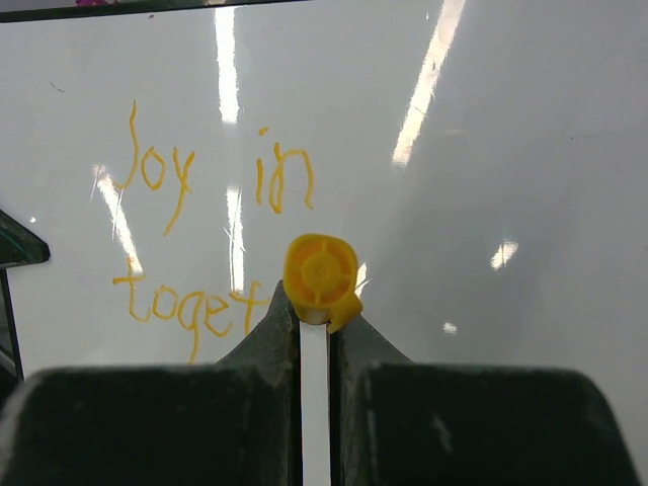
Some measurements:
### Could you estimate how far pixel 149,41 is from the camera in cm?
21.4 centimeters.

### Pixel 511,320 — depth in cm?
19.1 centimeters.

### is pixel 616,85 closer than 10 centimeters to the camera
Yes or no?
No.

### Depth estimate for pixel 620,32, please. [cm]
15.6 centimeters.

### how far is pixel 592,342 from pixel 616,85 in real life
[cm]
11.3 centimeters.

